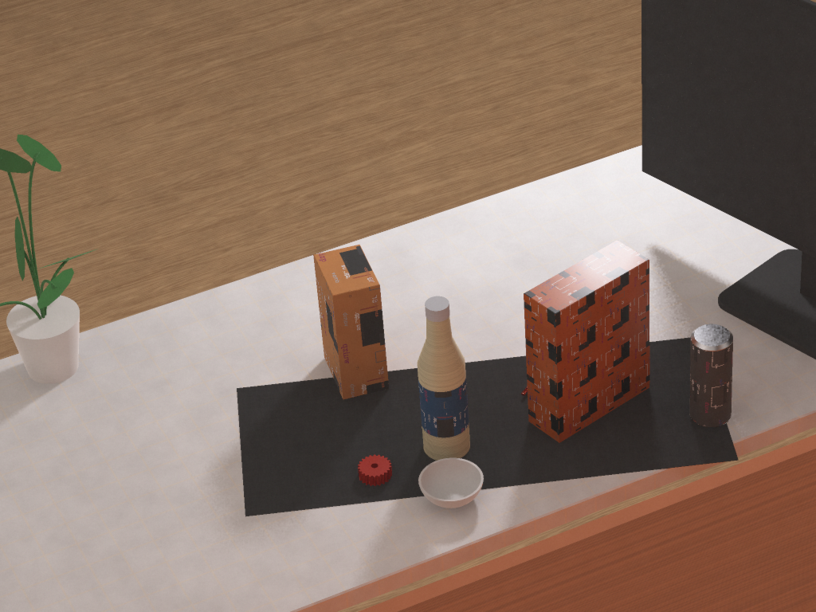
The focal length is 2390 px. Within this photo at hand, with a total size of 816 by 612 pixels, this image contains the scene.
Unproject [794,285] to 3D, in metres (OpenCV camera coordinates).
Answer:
(0.530, -0.028, 3.270)

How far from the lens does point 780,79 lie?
307.3 centimetres

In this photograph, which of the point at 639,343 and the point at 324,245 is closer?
the point at 639,343

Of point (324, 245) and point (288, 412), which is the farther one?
point (324, 245)

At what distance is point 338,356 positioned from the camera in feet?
10.203

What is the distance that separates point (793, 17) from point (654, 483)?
61.2 cm

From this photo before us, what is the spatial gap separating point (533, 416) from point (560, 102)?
224.9cm

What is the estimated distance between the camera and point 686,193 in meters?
3.320

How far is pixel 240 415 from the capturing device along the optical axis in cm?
313.9

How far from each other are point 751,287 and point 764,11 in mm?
422

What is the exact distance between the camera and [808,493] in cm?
264.7

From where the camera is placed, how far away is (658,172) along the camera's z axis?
3.344m

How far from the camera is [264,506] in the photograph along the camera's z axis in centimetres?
299.5

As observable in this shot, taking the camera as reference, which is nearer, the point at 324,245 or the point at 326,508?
the point at 326,508

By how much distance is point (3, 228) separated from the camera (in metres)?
4.992

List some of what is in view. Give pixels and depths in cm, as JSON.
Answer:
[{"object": "bowl", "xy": [451, 482], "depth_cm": 300.2}, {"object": "gear", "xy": [374, 470], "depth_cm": 301.2}]

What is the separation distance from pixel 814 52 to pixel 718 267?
42.7cm

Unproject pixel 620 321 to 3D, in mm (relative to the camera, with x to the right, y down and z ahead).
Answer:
(269, 20, 3023)
